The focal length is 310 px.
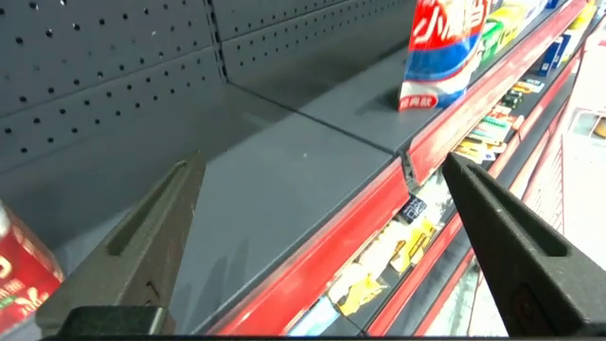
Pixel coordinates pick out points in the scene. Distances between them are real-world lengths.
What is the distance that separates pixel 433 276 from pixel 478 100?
2.776 ft

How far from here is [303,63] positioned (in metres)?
0.524

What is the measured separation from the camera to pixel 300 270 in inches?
9.76

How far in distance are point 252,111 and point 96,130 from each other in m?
0.201

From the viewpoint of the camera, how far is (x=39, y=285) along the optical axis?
0.220 meters

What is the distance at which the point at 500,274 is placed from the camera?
0.091m

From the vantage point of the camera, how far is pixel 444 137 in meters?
0.367

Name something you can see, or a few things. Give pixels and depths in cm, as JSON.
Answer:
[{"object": "grey shelf", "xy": [284, 180], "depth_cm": 30.7}]

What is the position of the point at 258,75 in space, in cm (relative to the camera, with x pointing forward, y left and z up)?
(50.5, 7.1, 16.0)

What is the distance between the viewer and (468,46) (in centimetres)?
34.7

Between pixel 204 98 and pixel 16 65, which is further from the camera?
pixel 204 98

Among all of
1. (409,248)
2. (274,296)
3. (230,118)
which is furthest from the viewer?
(409,248)

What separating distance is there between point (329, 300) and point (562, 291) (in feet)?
1.936

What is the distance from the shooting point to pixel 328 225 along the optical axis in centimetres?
25.9

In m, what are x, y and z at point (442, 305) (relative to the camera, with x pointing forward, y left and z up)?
(1.057, -0.474, -0.441)

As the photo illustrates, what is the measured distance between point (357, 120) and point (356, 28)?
1.228ft

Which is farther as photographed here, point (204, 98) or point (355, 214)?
point (204, 98)

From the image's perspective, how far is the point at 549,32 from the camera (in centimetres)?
62.4
